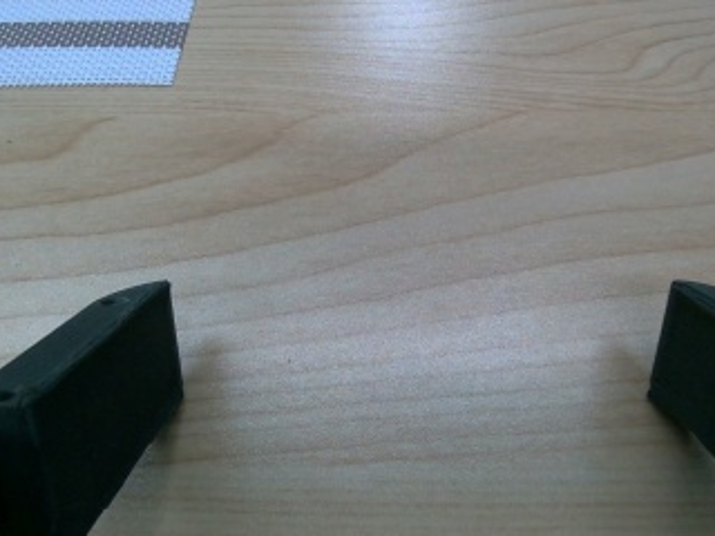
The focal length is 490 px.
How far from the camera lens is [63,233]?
111 millimetres

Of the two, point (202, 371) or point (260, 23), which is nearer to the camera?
point (202, 371)

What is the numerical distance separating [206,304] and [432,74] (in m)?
0.085

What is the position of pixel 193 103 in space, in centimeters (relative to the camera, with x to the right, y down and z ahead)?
(-4.3, -4.3, 12.9)

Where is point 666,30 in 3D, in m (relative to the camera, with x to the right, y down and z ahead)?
(0.091, -0.070, 0.138)

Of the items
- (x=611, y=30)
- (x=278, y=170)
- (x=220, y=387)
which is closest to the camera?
(x=220, y=387)

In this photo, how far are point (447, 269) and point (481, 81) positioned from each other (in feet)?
0.192

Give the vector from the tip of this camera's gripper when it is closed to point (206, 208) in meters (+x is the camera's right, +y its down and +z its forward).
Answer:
(-0.048, -0.020, 0.001)

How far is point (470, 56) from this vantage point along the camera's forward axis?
135 mm

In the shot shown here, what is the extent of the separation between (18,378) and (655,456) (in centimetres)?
10.0

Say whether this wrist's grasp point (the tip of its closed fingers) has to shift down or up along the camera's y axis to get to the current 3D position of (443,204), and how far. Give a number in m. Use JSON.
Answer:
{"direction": "up", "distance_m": 0.021}

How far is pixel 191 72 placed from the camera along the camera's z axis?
5.28 inches

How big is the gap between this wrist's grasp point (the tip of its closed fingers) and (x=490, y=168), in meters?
0.037

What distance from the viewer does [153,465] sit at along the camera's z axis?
0.088m

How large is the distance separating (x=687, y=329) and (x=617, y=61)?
9.3 cm

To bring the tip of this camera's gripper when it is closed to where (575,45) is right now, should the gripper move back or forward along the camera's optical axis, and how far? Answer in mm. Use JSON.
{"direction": "forward", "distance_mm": 24}

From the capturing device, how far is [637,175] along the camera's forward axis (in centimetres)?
11.5

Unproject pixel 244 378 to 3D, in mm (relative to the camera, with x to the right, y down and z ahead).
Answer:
(-22, 22, 95)

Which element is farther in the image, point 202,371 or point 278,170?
point 278,170

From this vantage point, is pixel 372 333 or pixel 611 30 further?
pixel 611 30

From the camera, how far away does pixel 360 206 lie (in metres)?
0.112

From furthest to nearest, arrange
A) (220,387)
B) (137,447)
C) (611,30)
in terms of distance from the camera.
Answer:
(611,30)
(220,387)
(137,447)

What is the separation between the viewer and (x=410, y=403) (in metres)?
0.092

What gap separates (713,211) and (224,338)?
4.48 inches

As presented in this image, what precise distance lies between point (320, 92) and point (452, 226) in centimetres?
5.3

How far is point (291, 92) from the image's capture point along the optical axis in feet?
0.426

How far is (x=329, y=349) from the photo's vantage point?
9.7 centimetres
